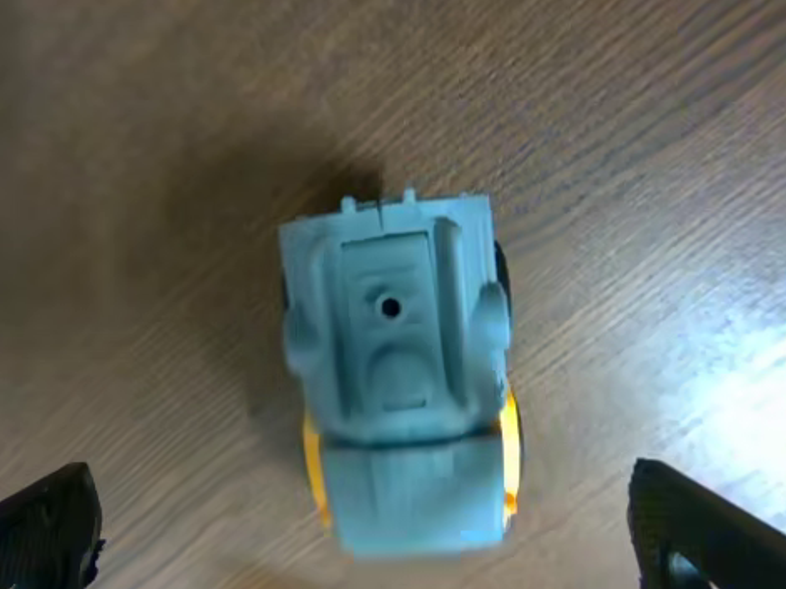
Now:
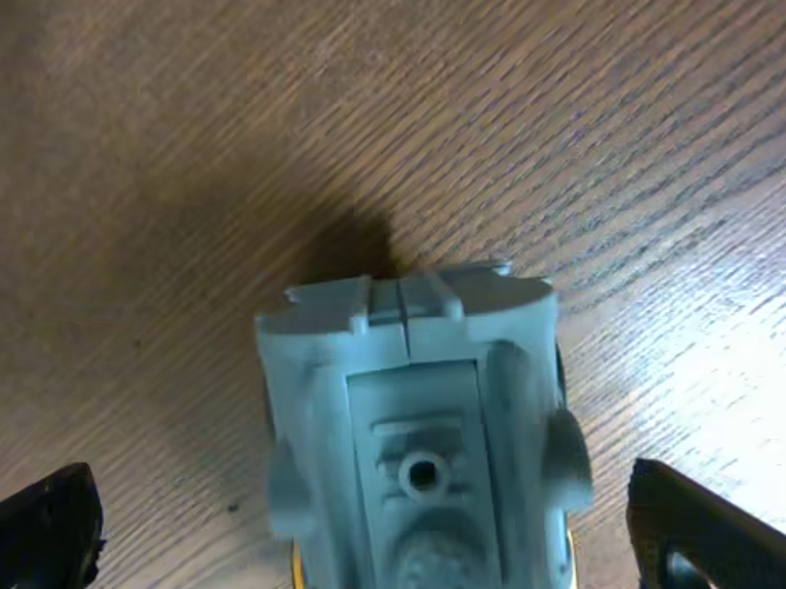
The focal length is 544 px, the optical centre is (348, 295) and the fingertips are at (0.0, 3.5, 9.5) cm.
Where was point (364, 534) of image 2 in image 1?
[352, 354]
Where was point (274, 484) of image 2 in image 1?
[291, 335]
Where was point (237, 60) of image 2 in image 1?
[264, 51]
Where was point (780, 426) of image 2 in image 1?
[696, 342]
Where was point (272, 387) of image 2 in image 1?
[288, 265]
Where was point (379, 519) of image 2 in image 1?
[362, 342]
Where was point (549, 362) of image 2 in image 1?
[482, 240]
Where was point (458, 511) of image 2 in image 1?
[415, 334]
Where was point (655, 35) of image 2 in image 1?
[585, 30]
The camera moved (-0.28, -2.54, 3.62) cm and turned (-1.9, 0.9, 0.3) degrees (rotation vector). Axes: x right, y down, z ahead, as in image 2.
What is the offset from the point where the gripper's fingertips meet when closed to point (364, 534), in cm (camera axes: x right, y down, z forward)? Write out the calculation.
Match in image 1: (352, 354)
Lens distortion: small
With the camera's turn undone = (352, 354) rotated by (1.9, -0.9, -0.3) degrees = (344, 336)
Parallax in y = 336 - 534 = -198 px
Pixels from centre = 336 - 295 = 41 px
Depth = (focal length * move down - pixels from centre * move ahead) / parallax = (544 * (-2.54) - 41 * 3.62) / (-198) = (-1381.76 - 148.42) / (-198) = -1530.18 / (-198) = 7.7 cm
Right of the camera = (x - centre x) * depth / focal length = (364 - 348) * 7.7 / 544 = 0.2 cm
Down from the camera = (y - centre y) * depth / focal length = (534 - 295) * 7.7 / 544 = 3.4 cm
From the fingertips = (right, down, depth) - fingertips = (0.2, 3.4, 7.7) - (0.0, 3.5, 9.5) = (0.2, -0.1, -1.8) cm
If I closed now, would that point be between the fingertips? yes
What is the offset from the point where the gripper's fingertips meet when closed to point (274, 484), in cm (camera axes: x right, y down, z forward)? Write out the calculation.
Match in image 1: (291, 335)
Lens distortion: small
With the camera's turn undone = (291, 335) rotated by (1.9, -0.9, -0.3) degrees = (283, 317)
Parallax in y = 317 - 484 = -167 px
Pixels from centre = 317 - 295 = 22 px
Depth = (focal length * move down - pixels from centre * move ahead) / parallax = (544 * (-2.54) - 22 * 3.62) / (-167) = (-1381.76 - 79.64) / (-167) = -1461.4 / (-167) = 8.8 cm
Right of the camera = (x - centre x) * depth / focal length = (274 - 348) * 8.8 / 544 = -1.2 cm
Down from the camera = (y - centre y) * depth / focal length = (484 - 295) * 8.8 / 544 = 3.1 cm
From the fingertips = (right, down, depth) - fingertips = (-1.2, 3.1, 8.8) - (0.0, 3.5, 9.5) = (-1.2, -0.4, -0.7) cm
If I closed now, would that point be between the fingertips? yes
